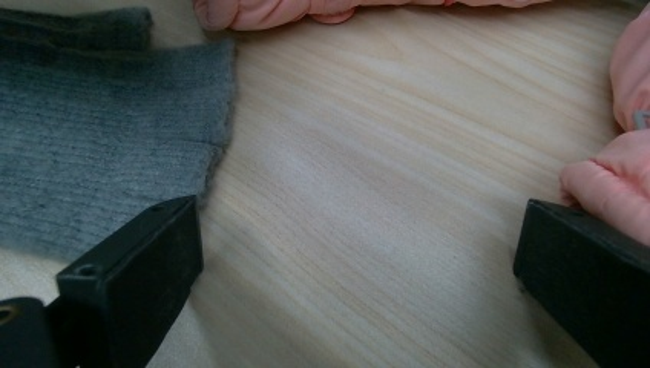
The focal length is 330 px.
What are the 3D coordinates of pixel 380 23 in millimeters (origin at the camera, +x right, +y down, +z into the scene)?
(25, -71, 147)

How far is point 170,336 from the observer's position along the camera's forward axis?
0.092 m

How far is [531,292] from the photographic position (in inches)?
3.25

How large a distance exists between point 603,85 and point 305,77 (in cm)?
11.8

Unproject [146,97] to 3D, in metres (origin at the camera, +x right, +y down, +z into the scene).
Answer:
(-0.061, -0.029, 0.113)

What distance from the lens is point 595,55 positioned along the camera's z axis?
0.138 meters

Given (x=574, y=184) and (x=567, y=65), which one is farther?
(x=567, y=65)

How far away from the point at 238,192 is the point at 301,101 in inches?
1.69

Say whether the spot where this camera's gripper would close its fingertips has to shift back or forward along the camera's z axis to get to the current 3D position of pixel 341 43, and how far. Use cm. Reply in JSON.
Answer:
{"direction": "forward", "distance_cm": 3.0}

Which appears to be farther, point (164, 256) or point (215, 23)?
point (215, 23)

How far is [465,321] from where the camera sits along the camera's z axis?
0.304ft

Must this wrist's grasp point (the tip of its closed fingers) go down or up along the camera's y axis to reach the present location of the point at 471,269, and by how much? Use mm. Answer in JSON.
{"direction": "down", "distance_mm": 19}

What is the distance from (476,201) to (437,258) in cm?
2.4

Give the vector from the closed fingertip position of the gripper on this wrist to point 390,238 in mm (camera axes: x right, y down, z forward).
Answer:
(12, 10, -9)

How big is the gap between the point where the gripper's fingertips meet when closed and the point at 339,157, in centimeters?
1.7

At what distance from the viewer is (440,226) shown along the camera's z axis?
0.105 meters

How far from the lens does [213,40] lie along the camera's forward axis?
0.143 m

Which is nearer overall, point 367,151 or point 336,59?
point 367,151

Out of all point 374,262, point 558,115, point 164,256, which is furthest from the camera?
point 558,115

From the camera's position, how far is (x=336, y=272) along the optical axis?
99mm

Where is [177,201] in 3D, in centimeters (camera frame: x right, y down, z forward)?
(-3.4, 0.4, 7.7)

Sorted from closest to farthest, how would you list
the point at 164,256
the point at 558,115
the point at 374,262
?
the point at 164,256
the point at 374,262
the point at 558,115

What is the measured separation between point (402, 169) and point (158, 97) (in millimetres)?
86

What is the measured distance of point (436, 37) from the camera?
0.143 metres

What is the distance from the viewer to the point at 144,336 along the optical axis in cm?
6.0

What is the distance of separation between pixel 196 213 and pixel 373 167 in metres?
0.060

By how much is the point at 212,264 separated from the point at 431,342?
0.067m
